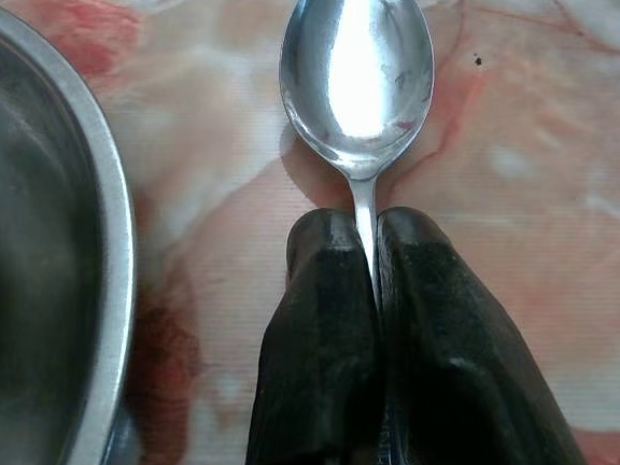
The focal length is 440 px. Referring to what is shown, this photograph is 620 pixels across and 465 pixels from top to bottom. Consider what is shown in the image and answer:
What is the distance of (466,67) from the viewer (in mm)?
141

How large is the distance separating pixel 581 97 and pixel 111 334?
0.502 ft

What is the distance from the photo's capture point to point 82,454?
6.1 centimetres

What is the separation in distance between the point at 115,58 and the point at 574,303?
0.151 metres

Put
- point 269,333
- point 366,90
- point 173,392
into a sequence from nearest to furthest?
1. point 269,333
2. point 173,392
3. point 366,90

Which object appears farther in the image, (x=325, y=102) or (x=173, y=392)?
(x=325, y=102)

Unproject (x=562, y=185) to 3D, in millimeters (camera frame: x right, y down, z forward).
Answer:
(73, -14, 125)

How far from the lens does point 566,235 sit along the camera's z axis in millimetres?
118

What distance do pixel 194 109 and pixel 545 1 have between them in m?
0.135

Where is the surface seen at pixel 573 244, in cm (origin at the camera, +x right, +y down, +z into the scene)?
(7.1, 0.3, 11.7)

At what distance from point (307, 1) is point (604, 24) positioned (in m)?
0.115

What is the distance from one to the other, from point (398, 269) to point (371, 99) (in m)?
0.062

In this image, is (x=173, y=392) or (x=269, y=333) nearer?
(x=269, y=333)

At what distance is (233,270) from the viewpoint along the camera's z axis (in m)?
0.106

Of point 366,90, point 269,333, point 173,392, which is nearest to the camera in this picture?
point 269,333

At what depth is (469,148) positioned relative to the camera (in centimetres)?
12.7

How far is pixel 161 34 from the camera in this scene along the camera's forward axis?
14.0 centimetres

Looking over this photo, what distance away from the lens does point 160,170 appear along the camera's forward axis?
4.69 inches

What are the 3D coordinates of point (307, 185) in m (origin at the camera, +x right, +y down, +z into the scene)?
(-0.001, -0.013, 0.116)

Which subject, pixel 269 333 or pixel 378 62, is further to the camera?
pixel 378 62

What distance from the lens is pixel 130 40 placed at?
0.454 feet

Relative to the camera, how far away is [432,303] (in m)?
0.063

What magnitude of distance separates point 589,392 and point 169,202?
11.2cm
